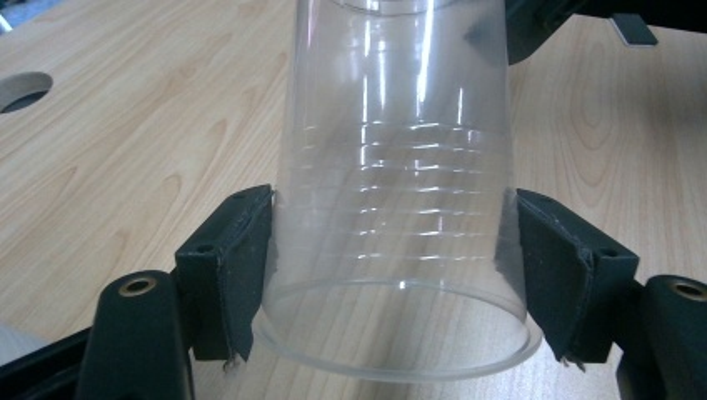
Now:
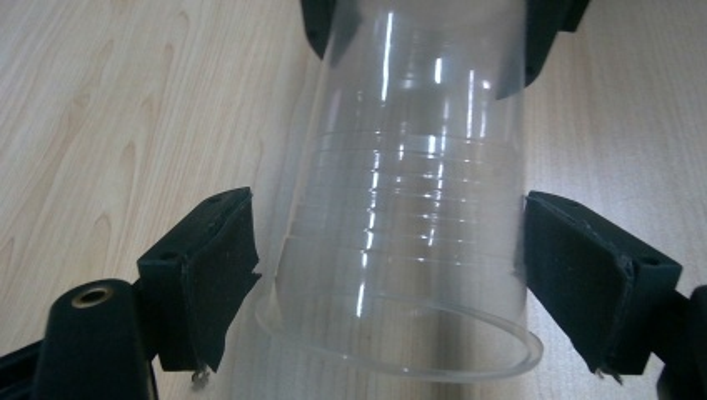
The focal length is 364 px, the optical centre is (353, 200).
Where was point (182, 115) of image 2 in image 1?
[281, 113]
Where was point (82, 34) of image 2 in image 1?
[205, 21]
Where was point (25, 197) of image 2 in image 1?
[102, 135]
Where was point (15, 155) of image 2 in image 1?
[106, 97]
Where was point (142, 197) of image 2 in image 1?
[221, 171]
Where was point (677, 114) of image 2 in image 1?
out of view
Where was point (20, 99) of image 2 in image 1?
[129, 53]
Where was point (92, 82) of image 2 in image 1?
[202, 60]
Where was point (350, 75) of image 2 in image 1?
moved
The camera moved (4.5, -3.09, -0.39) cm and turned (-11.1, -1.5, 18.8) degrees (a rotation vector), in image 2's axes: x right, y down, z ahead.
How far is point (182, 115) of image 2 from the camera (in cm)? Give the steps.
Same point in image 1: (281, 113)
Lens distortion: small
Corrected for the turn = (281, 113) rotated by (11.1, 1.5, -18.8) degrees = (249, 65)
Shift in x = 249 - 182 = 67 px
Pixels from centre = 249 - 353 = -104 px
Depth = (focal length × move right - pixels from centre × move ahead) / shift = (364 × 4.5 - (-104) × (-0.39)) / 67 = (1638 - 40.56) / 67 = 1597.44 / 67 = 23.8 cm
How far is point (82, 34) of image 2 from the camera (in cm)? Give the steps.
Same point in image 1: (205, 21)
Lens distortion: small
Corrected for the turn = (205, 21) rotated by (11.1, 1.5, -18.8) degrees = (134, -7)
Shift in x = 134 - 82 = 52 px
Pixels from centre = 134 - 353 = -219 px
Depth = (focal length × move right - pixels from centre × move ahead) / shift = (364 × 4.5 - (-219) × (-0.39)) / 52 = (1638 - 85.41) / 52 = 1552.59 / 52 = 29.9 cm
